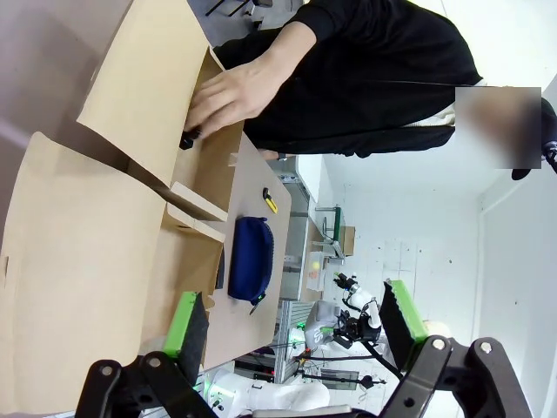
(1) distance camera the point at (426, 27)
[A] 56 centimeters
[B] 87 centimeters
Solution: A
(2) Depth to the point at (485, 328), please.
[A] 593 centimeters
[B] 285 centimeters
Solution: B
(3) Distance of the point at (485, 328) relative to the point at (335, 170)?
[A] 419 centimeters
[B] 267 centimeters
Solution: B
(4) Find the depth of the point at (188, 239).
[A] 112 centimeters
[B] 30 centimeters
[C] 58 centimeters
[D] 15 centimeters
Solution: C
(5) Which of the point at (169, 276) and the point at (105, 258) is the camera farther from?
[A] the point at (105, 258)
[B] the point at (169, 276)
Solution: B
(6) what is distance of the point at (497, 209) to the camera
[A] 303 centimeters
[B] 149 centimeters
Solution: A
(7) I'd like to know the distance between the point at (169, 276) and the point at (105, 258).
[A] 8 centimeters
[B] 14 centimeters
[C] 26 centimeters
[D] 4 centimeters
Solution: C
